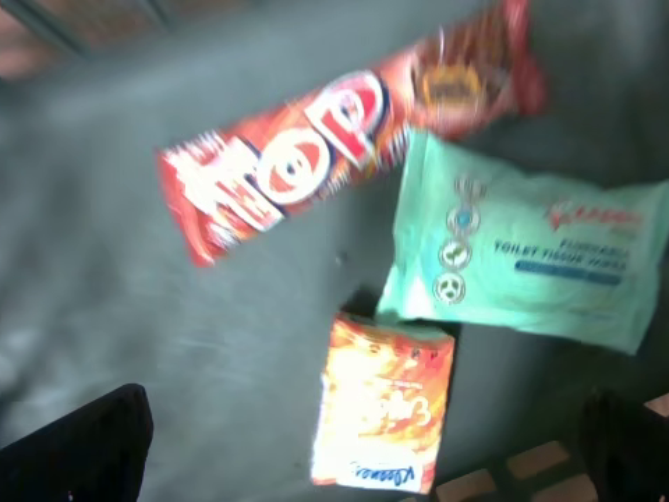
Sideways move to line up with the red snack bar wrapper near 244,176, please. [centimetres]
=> 4.8 centimetres left.
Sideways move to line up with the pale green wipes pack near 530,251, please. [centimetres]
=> 7.4 centimetres right.
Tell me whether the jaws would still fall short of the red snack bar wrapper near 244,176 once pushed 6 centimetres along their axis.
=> Yes.
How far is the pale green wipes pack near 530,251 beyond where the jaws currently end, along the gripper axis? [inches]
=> Around 4.2 inches.
